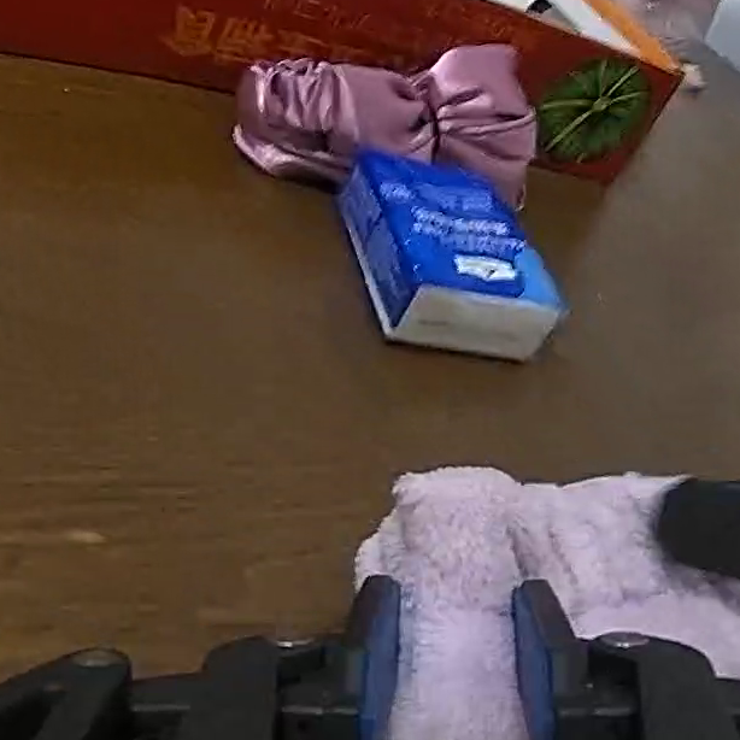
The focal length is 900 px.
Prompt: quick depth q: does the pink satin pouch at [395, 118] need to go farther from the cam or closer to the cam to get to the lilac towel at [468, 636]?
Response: closer

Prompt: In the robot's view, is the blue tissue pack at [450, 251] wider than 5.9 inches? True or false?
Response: false

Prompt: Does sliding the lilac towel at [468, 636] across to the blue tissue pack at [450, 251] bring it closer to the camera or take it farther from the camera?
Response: farther

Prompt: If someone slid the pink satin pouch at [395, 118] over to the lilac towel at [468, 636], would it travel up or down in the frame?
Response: down

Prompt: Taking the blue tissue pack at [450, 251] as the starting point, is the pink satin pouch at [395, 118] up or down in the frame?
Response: up

